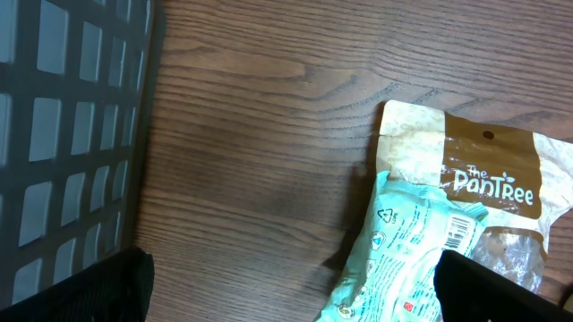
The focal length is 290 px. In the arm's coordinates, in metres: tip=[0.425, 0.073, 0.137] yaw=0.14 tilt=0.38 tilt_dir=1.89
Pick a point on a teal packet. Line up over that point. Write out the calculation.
Teal packet: pixel (416, 224)
Going straight down, the gripper lands at: (298, 188)
Offset right in the picture: about 0.076 m
Offset up in the picture: about -0.012 m
Picture right, in the arm's axes = (cos(yaw), sin(yaw)) = (cos(0.14), sin(0.14)) = (0.990, 0.140)
Picture up, in the arm's axes = (-sin(yaw), cos(yaw)) = (-0.140, 0.990)
Move = offset right * picture right + offset up * picture up = 0.076 * (0.990, 0.140) + (-0.012) * (-0.140, 0.990) = (0.077, -0.001) m
New position = tip + move = (0.425, 0.073) + (0.077, -0.001) = (0.502, 0.072) m
Distance to move = sqrt(0.077^2 + (-0.001)^2) = 0.077 m
Lined up to begin with (within 0.02 m)? 0.077 >= 0.02, so no
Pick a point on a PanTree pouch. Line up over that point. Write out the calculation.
PanTree pouch: pixel (498, 165)
Going straight down, the gripper lands at: (298, 188)
Offset right in the picture: about 0.137 m
Offset up in the picture: about 0.023 m
Picture right, in the arm's axes = (cos(yaw), sin(yaw)) = (cos(0.14), sin(0.14)) = (0.990, 0.140)
Picture up, in the arm's axes = (-sin(yaw), cos(yaw)) = (-0.140, 0.990)
Move = offset right * picture right + offset up * picture up = 0.137 * (0.990, 0.140) + 0.023 * (-0.140, 0.990) = (0.132, 0.042) m
New position = tip + move = (0.425, 0.073) + (0.132, 0.042) = (0.557, 0.115) m
Distance to move = sqrt(0.132^2 + 0.042^2) = 0.139 m
Lined up to begin with (within 0.02 m)? 0.139 >= 0.02, so no
